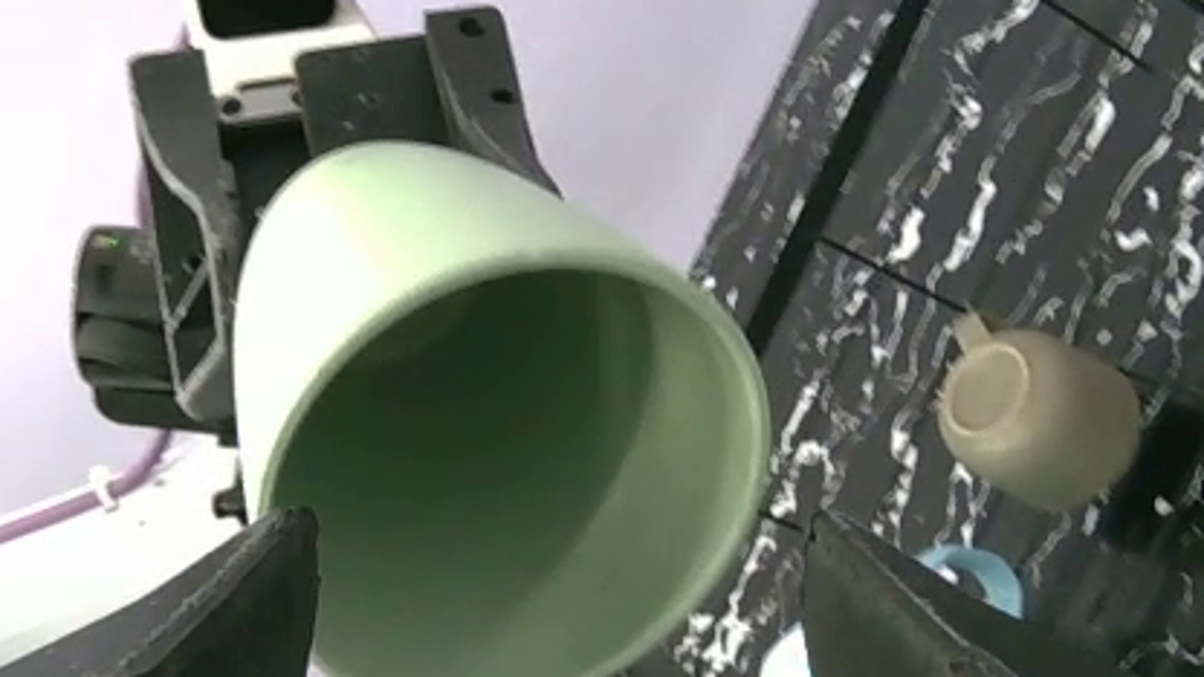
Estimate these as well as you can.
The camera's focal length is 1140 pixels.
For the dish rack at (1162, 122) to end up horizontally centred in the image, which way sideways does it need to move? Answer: left
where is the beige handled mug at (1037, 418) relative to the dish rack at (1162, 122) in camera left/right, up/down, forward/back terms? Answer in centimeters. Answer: 10.1 to the left, 13.4 down, 10.0 back
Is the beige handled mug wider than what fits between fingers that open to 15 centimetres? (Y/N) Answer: N.
